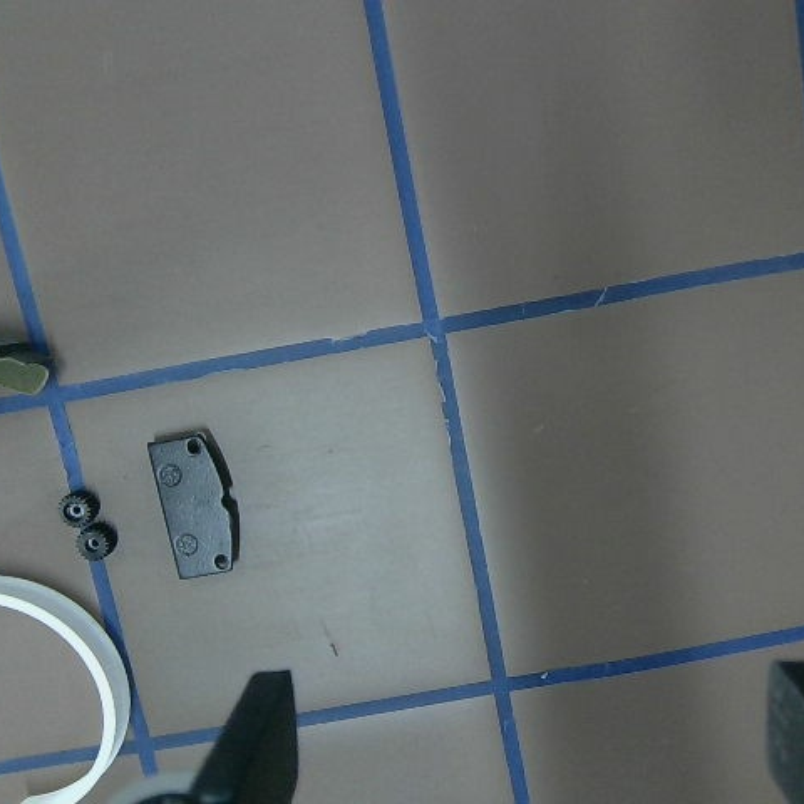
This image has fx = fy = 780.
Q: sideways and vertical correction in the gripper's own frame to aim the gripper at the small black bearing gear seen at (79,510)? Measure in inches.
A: Shift 10.2 in to the left and 1.8 in down.
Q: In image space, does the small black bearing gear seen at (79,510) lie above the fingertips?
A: Yes.
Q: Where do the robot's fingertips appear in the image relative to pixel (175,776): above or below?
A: In the image, the robot's fingertips are above pixel (175,776).
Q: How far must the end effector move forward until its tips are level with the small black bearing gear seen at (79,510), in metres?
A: Roughly 0.325 m.
